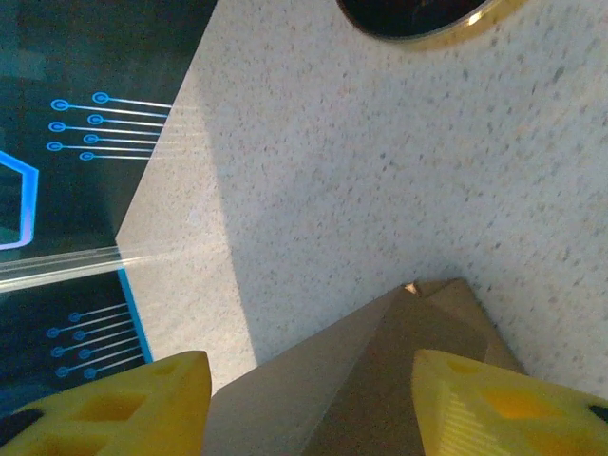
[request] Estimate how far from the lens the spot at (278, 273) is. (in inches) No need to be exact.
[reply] about 14 inches
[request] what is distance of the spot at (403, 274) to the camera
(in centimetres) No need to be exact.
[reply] about 26 centimetres
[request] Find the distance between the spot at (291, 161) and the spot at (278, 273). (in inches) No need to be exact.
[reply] about 4 inches
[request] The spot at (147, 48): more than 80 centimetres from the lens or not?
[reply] no
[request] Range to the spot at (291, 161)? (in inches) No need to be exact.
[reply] about 13 inches
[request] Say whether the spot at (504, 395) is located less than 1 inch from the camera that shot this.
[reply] no
